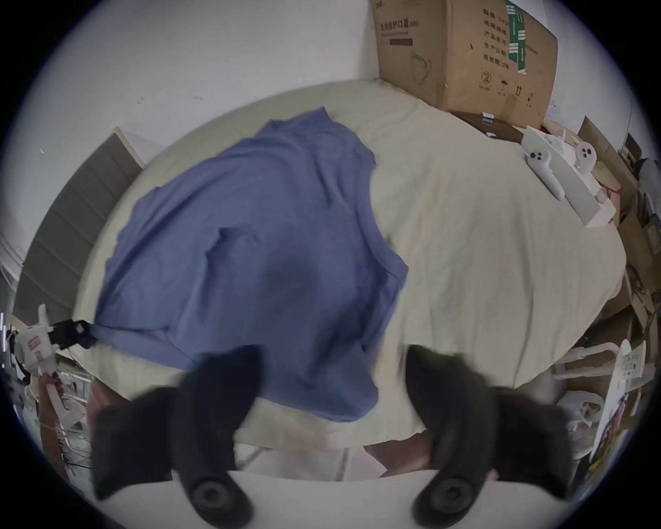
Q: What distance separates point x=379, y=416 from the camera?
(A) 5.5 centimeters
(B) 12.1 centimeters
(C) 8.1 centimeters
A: (B) 12.1 centimeters
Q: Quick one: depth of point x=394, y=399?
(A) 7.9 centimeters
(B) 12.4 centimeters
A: (B) 12.4 centimeters
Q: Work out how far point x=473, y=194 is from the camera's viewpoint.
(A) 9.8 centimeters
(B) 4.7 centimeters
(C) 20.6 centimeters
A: (C) 20.6 centimeters
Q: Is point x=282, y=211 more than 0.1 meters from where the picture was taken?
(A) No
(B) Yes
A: (B) Yes
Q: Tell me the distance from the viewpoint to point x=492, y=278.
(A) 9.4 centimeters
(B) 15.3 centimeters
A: (B) 15.3 centimeters
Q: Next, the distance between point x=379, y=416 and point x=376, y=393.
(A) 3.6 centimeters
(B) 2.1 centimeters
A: (B) 2.1 centimeters
